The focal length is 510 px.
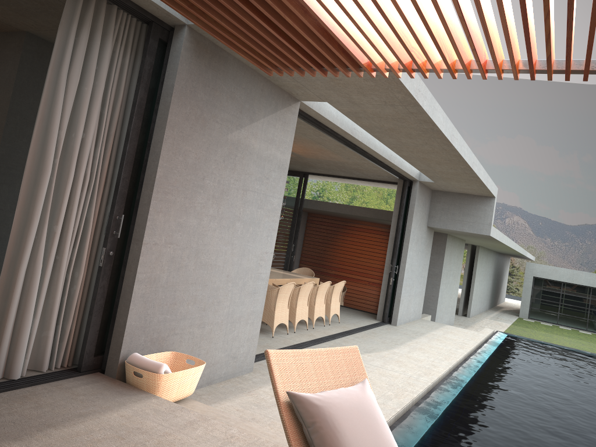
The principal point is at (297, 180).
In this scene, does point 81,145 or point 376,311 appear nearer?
point 81,145

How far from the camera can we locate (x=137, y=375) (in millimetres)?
4091

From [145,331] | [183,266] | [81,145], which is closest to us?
[81,145]

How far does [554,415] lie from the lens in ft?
21.1

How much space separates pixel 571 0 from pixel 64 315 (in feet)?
13.4

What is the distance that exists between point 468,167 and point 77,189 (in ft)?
22.1

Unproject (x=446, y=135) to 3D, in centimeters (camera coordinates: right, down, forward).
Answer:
(199, -59, 687)

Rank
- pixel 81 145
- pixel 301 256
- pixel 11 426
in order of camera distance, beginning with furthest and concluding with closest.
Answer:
pixel 301 256 → pixel 81 145 → pixel 11 426

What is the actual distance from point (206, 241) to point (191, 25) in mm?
1985

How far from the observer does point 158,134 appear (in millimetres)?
4320

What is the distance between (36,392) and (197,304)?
163cm

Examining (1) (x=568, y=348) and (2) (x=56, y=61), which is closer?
(2) (x=56, y=61)

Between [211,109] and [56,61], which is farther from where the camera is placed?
[211,109]

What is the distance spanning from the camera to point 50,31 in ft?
17.2

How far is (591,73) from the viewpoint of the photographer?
3529mm

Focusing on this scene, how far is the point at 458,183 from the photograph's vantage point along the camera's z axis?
11.0m

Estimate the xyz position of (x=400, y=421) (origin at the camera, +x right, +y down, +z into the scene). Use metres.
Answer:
(1.03, 2.44, 5.19)

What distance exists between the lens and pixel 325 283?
9.37 metres

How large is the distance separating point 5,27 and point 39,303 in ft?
10.4

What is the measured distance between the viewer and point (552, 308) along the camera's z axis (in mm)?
25231

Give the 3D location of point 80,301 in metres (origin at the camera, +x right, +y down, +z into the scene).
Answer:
(-1.78, 0.99, 4.20)

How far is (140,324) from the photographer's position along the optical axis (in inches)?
169

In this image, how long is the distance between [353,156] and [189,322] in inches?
223
